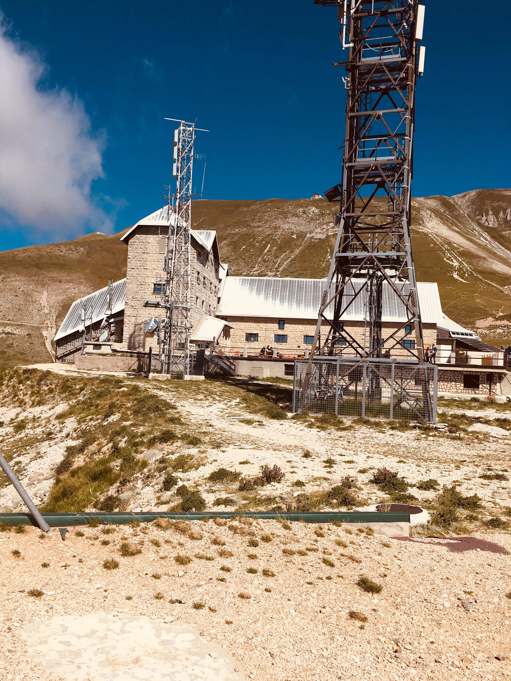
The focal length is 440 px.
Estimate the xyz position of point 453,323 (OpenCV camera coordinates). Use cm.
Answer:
(2073, -182, 4625)

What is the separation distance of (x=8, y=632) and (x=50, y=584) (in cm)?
128

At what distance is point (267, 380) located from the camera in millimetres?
37094

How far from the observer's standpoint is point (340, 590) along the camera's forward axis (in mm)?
7418

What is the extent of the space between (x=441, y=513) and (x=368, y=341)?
3470cm

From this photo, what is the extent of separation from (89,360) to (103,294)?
790 inches

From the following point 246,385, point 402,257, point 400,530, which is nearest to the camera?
point 400,530

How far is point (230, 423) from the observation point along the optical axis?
20.7m

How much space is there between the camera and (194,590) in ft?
23.6

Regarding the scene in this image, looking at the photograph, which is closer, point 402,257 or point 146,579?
point 146,579

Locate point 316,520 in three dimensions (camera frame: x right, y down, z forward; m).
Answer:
(1.44, 4.26, 10.39)

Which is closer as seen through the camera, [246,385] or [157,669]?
[157,669]

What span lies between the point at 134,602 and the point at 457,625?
15.8 feet

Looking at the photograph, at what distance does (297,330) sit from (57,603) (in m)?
40.4

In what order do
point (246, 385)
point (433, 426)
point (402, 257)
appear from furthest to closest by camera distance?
1. point (246, 385)
2. point (402, 257)
3. point (433, 426)

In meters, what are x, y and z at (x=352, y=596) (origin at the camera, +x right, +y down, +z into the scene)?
(1.60, 4.21, 7.25)

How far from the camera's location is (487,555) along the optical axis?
883cm

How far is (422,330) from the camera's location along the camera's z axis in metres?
44.0

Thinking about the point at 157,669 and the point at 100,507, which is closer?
the point at 157,669

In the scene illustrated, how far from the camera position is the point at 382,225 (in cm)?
2688

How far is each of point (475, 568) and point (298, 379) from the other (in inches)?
666

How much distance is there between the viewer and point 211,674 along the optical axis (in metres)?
5.23

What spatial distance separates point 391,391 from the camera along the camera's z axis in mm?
22375
